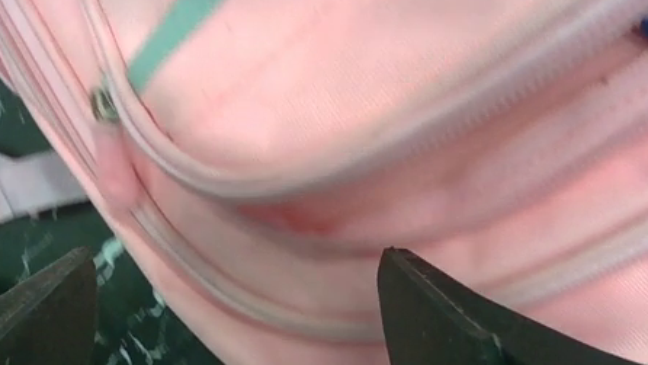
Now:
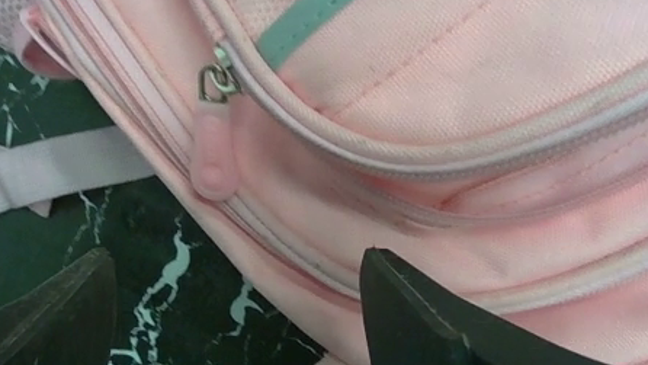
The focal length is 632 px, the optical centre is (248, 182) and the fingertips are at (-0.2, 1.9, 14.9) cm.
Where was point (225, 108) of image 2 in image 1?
[114, 129]
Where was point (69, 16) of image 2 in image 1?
[11, 46]
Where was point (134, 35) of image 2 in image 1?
[63, 60]
